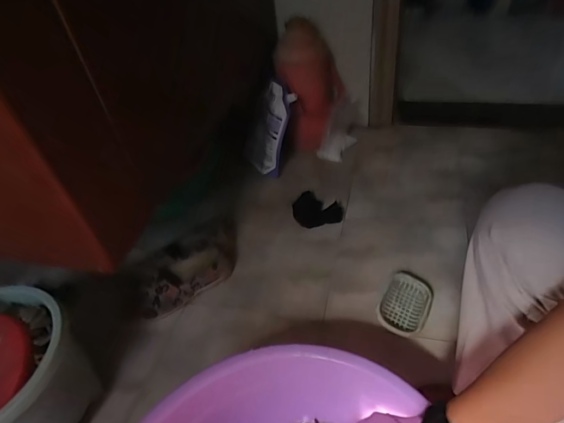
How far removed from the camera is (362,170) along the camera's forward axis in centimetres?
109.6

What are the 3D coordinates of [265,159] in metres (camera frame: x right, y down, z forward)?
(-0.043, -0.143, 1.085)

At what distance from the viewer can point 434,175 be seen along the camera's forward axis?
3.470 feet

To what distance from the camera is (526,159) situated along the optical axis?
1.05 m

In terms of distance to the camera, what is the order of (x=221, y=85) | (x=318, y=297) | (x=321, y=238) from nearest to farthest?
(x=318, y=297), (x=321, y=238), (x=221, y=85)

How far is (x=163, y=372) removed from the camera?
761 mm

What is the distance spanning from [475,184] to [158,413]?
90.0 cm

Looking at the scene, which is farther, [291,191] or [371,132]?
[371,132]

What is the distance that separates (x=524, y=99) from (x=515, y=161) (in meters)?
1.08

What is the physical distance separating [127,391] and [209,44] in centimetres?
88.9

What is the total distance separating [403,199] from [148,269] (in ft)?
2.11

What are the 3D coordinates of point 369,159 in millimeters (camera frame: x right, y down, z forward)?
(255, -151, 1121)

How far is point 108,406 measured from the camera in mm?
721

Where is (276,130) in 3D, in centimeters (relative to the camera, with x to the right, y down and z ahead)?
(-1.4, -21.7, 105.2)

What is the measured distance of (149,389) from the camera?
74.4cm

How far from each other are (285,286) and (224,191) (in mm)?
315

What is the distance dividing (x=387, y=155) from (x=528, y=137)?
42.3cm

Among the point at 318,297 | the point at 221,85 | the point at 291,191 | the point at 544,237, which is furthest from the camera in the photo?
the point at 221,85

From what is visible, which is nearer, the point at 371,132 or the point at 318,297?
the point at 318,297

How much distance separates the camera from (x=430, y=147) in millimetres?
1157

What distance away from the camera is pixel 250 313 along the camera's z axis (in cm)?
81.2

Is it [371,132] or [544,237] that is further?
[371,132]

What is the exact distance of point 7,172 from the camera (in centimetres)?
46.9
